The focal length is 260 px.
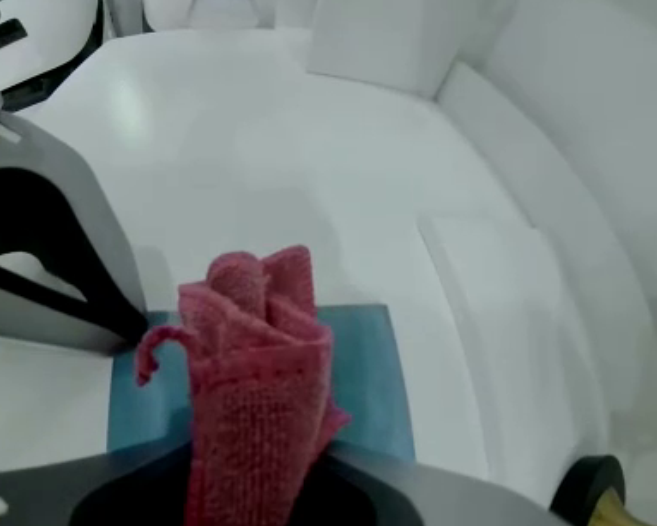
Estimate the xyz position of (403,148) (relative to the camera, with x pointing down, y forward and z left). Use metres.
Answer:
(-0.122, 0.279, -0.083)

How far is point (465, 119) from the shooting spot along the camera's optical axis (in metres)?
0.364

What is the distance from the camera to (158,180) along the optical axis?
16.2 centimetres

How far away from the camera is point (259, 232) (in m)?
0.163

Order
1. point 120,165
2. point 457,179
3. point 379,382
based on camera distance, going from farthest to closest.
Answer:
point 457,179 → point 120,165 → point 379,382

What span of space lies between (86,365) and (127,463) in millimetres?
76

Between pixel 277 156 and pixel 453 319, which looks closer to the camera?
pixel 453 319

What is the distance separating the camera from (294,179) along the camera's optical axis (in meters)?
0.200

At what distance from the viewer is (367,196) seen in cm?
21.4

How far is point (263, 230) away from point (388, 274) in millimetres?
87

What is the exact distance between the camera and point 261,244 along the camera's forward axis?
6.23 inches

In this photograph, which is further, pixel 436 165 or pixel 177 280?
pixel 436 165

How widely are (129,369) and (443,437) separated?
17.3 centimetres

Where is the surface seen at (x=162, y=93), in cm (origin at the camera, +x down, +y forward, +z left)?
(-20.0, 23.1, 16.9)

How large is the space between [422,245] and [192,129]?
0.216m

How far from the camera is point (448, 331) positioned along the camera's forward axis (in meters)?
0.170

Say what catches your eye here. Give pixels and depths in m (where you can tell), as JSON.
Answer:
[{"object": "blue notebook", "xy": [367, 372], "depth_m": 0.127}, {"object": "bench", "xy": [266, 167], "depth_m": 0.199}, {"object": "cloth", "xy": [246, 441]}]

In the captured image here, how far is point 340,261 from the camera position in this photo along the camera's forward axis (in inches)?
6.70
